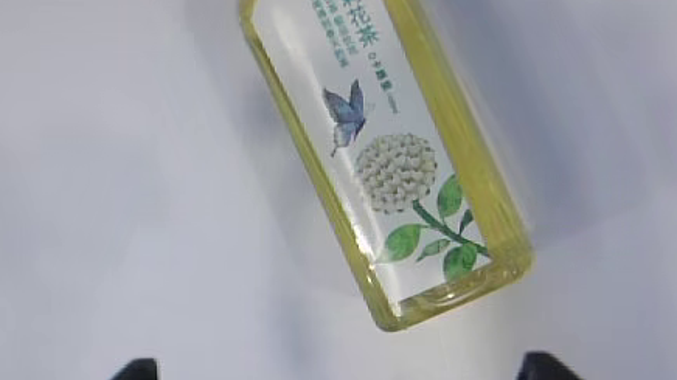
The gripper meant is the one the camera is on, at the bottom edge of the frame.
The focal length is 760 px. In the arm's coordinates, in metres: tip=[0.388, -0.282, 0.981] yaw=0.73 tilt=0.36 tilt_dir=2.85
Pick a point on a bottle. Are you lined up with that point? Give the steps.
Bottle: pixel (374, 106)
Spot straight below the gripper: (403, 250)
Error right in the picture ≈ -0.010 m
Error up in the picture ≈ 0.046 m
Picture right, in the arm's axes = (cos(yaw), sin(yaw)) = (cos(0.73), sin(0.73)) = (0.745, 0.667)
Picture up, in the arm's axes = (-sin(yaw), cos(yaw)) = (-0.667, 0.745)
Move = error right * picture right + error up * picture up = -0.010 * (0.745, 0.667) + 0.046 * (-0.667, 0.745) = (-0.038, 0.028) m
Goal = tip + move = (0.388, -0.282) + (-0.038, 0.028) = (0.350, -0.254) m
Distance to move = sqrt((-0.038)^2 + 0.028^2) = 0.047 m
Lined up (within 0.02 m)? 0.047 >= 0.02, so no
